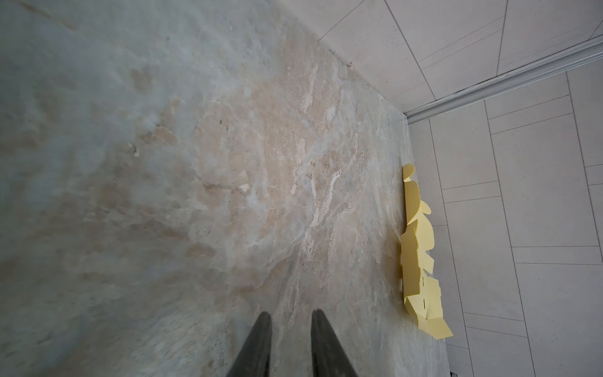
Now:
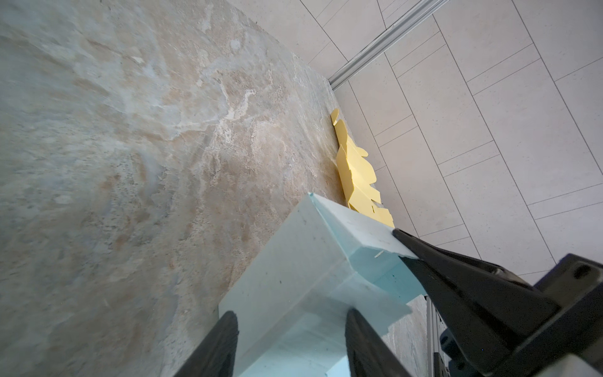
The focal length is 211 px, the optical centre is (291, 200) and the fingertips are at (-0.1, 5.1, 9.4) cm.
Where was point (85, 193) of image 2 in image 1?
out of view
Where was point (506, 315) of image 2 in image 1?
out of view
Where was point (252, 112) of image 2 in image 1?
[334, 203]
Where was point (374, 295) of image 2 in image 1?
out of view
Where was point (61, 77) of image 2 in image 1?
[177, 252]
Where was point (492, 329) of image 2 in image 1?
out of view
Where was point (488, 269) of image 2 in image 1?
out of view
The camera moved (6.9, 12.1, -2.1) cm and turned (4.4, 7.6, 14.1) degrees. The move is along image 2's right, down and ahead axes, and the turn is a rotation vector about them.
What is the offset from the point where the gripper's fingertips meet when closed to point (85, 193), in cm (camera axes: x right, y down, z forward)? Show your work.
Match in image 1: out of view, so can't triangulate
Estimated depth ≈ 11.5 cm
Right of the camera = (x - centre x) · depth / focal length = (85 - 291) · 11.5 / 211 = -11.2 cm
Down from the camera = (y - centre y) · depth / focal length = (193 - 200) · 11.5 / 211 = -0.4 cm
From the fingertips = (right, down, depth) - fingertips = (-11.2, -0.4, 11.5) - (-0.1, 5.1, 9.4) = (-11.1, -5.5, 2.1) cm
Is that point where the fingertips would close? no
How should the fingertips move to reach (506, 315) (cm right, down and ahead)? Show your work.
Match in image 1: out of view, so can't triangulate
Estimated depth ≈ 10.8 cm
Right of the camera ≈ 11.1 cm
Down from the camera ≈ 5.5 cm
From the fingertips = (right, down, depth) - fingertips = (11.1, 5.5, 10.8) - (-0.1, 5.1, 9.4) = (11.2, 0.4, 1.4) cm
Is that point where the fingertips would close? no
